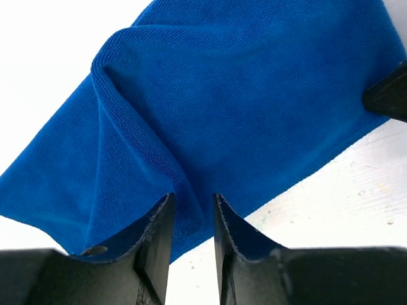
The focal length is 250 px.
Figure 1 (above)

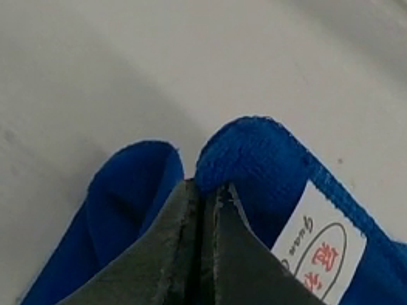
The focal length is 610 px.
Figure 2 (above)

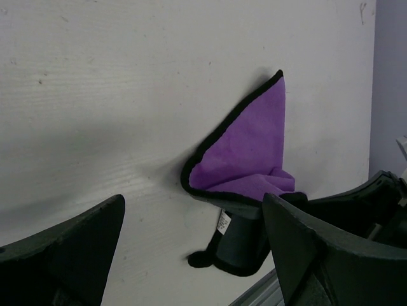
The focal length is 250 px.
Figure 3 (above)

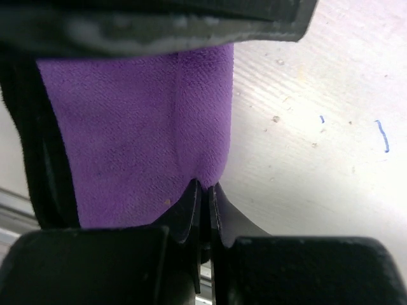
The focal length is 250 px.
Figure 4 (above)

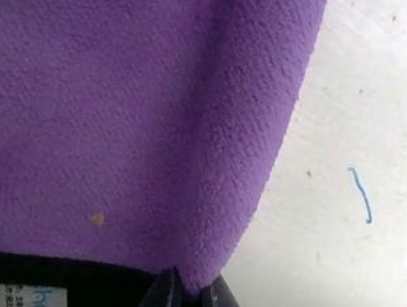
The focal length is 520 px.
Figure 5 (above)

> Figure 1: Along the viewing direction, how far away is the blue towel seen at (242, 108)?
16.5 cm.
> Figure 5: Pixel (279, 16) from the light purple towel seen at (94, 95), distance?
5.7 cm.
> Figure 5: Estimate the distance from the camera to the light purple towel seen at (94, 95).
15.8 cm.
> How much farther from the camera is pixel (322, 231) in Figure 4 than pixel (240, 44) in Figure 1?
3.0 cm.
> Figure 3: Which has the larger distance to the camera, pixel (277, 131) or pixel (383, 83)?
Pixel (383, 83).
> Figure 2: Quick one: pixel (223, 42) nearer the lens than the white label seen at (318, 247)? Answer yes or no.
No.
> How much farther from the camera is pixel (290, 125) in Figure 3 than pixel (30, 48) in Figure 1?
20.7 cm.
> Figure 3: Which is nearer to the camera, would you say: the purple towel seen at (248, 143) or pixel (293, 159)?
The purple towel seen at (248, 143).
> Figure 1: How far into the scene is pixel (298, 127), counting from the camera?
16.7 cm.
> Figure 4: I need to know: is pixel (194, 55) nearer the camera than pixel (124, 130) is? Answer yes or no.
Yes.
